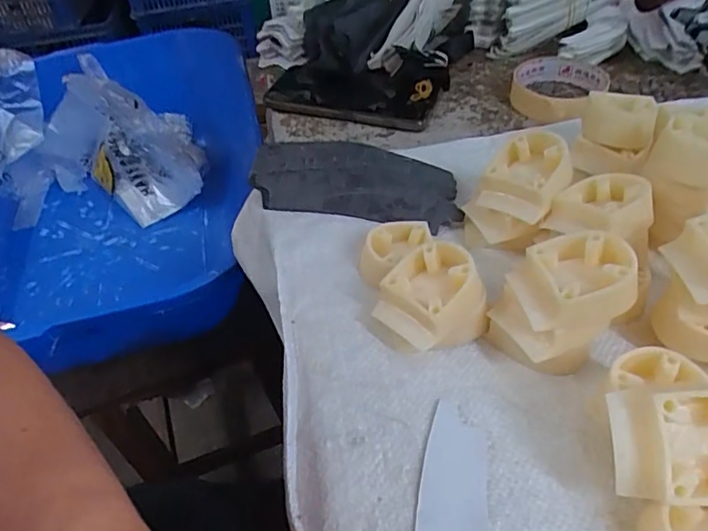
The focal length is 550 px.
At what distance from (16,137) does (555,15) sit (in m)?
0.79

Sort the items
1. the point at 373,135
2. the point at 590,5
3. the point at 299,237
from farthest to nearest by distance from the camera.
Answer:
the point at 590,5 > the point at 373,135 > the point at 299,237

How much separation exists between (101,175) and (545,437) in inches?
29.16

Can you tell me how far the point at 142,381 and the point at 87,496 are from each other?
1.588ft

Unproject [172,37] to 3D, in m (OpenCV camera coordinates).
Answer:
(-0.280, -0.351, 0.849)

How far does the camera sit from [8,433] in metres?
0.23

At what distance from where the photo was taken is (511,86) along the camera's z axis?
0.54 m

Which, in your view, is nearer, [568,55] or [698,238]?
[698,238]

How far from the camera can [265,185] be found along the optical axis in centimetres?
42.5

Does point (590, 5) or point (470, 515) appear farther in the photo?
point (590, 5)

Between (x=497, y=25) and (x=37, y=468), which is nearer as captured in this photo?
(x=37, y=468)

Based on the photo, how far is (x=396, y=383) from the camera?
1.029 ft

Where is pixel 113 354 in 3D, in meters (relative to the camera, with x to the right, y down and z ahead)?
(-0.273, 0.101, 0.624)

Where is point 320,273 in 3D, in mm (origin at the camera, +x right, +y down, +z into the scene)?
(-23, 6, 377)

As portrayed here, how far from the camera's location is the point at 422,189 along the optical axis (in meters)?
0.42

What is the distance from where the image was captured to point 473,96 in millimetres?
549

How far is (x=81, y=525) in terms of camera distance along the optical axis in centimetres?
19.3

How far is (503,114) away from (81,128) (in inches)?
25.03

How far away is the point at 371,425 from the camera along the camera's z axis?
0.30 metres

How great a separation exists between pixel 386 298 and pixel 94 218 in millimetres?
654

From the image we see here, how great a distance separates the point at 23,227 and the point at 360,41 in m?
0.58

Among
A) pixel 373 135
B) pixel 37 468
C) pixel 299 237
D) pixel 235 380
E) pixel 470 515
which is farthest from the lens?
pixel 235 380

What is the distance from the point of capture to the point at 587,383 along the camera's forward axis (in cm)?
30.8
